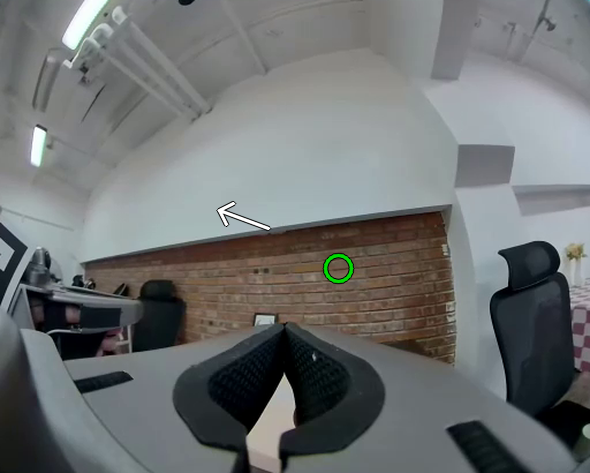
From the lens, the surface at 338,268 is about 92.9 centimetres away.
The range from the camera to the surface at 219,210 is 107.6 centimetres.
